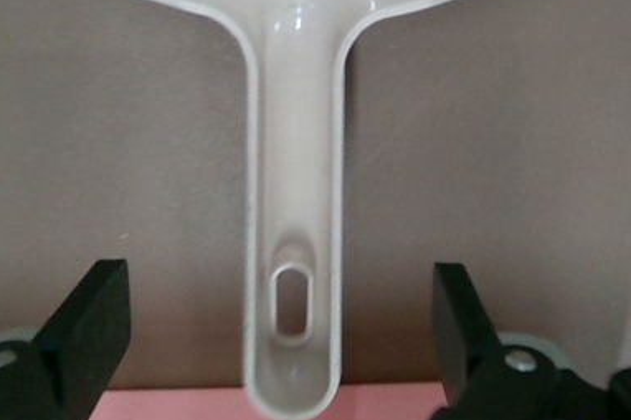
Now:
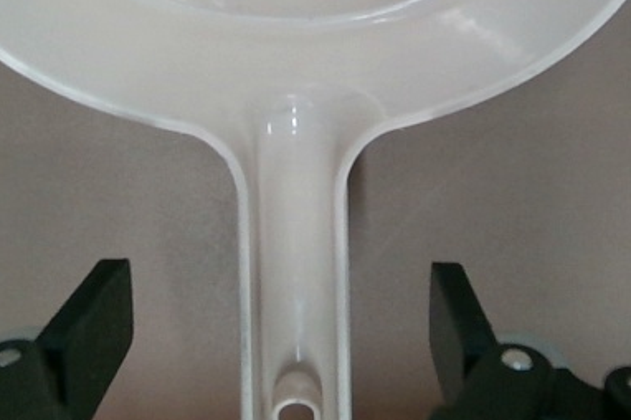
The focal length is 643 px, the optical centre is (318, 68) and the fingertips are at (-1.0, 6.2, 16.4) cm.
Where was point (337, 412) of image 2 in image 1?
[329, 285]
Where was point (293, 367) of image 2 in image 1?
[290, 240]
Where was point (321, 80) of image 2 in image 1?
out of view
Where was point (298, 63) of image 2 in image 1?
out of view
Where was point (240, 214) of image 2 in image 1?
[249, 88]
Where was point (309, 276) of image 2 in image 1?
[308, 157]
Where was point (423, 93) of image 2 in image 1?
out of view
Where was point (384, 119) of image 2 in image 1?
[378, 10]
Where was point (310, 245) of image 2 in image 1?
[309, 126]
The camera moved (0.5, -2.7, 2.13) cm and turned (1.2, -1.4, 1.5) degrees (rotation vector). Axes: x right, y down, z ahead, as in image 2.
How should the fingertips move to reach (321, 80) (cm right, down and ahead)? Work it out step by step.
Match in image 1: out of view, so can't triangulate
Depth ≈ 18.9 cm
Right of the camera = (x - centre x) · depth / focal length = (321 - 318) · 18.9 / 643 = 0.1 cm
Down from the camera = (y - centre y) · depth / focal length = (80 - 68) · 18.9 / 643 = 0.4 cm
Offset = (right, down, depth) - fingertips = (0.1, 0.4, 18.9) - (-1.0, 6.2, 16.4) = (1.1, -5.8, 2.5) cm
Would closing now pinch that exact spot? no
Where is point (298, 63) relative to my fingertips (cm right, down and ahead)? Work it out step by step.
Match in image 1: out of view, so can't triangulate
Depth ≈ 19.9 cm
Right of the camera = (x - centre x) · depth / focal length = (298 - 318) · 19.9 / 643 = -0.6 cm
Down from the camera = (y - centre y) · depth / focal length = (63 - 68) · 19.9 / 643 = -0.2 cm
Offset = (right, down, depth) - fingertips = (-0.6, -0.2, 19.9) - (-1.0, 6.2, 16.4) = (0.4, -6.4, 3.5) cm
Would closing now pinch that exact spot? no
